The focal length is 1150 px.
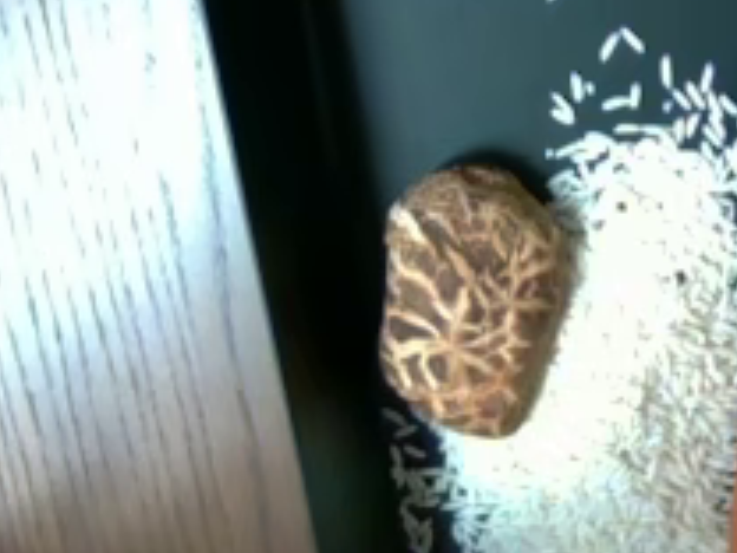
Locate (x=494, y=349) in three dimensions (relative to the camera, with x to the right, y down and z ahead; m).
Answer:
(0.028, 0.016, 0.255)

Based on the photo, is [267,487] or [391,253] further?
[267,487]

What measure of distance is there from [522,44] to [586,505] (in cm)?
11.4

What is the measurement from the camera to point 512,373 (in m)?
0.257

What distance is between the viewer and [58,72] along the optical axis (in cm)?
28.8

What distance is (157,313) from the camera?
0.997 feet

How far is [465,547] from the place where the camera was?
30.0cm

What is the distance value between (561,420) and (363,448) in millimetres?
49

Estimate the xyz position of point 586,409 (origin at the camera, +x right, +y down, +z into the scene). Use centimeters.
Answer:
(5.3, 3.1, 27.5)

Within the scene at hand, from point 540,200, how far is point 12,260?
14.0 centimetres

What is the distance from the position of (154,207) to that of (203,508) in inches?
3.31

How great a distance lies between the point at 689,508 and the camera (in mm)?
278

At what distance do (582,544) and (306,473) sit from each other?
0.075 m

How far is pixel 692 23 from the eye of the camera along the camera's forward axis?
9.64 inches

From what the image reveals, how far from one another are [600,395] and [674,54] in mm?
82

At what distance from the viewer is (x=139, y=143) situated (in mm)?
289

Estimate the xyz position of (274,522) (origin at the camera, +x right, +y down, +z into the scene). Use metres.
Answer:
(-0.024, 0.065, 0.317)

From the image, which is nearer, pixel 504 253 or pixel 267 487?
pixel 504 253

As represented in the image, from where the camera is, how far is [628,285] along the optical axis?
0.263 m

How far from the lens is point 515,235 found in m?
0.251
